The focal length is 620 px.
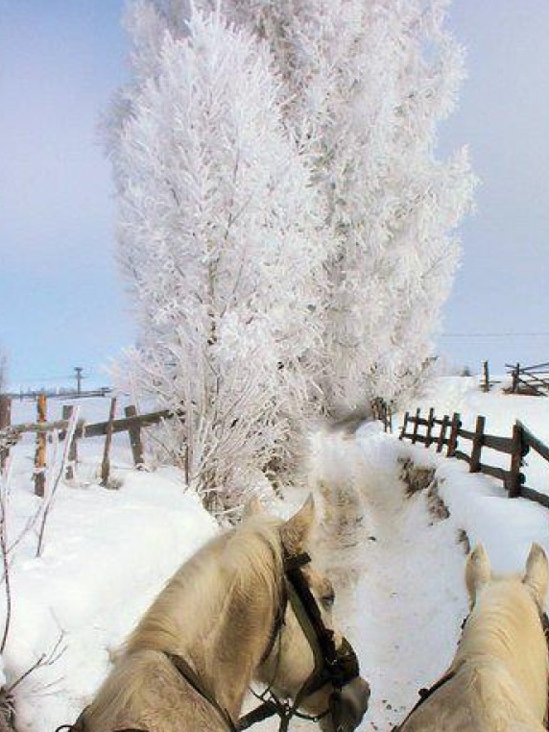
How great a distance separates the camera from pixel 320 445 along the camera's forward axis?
1941cm

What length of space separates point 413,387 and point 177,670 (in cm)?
1821

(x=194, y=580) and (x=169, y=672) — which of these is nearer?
(x=169, y=672)

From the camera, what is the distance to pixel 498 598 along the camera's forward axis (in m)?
1.93

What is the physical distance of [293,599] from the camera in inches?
86.0

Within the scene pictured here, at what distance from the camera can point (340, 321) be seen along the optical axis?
12963 millimetres

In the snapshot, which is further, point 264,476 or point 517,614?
point 264,476

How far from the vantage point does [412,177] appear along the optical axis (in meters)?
14.1

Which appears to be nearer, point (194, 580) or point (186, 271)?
point (194, 580)

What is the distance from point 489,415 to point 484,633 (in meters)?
19.1

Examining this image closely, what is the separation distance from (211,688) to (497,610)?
949 millimetres

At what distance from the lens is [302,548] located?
88.5 inches

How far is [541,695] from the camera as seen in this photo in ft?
5.80

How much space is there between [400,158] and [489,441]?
705 centimetres

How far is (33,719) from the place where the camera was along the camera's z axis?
3460 millimetres

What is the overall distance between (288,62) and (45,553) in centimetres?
1130

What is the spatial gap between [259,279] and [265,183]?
1.41 meters

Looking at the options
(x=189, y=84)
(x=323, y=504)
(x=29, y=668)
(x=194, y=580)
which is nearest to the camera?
(x=194, y=580)

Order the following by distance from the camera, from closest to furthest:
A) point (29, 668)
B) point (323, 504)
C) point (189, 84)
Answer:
point (29, 668)
point (189, 84)
point (323, 504)

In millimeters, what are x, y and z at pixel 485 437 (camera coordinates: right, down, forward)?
(3512, 1200, 10057)

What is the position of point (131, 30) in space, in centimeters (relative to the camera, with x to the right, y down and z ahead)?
(-291, -684, 1405)

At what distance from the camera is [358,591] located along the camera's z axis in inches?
257

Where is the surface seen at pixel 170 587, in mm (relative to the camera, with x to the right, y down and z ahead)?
(-337, 718, 1946)
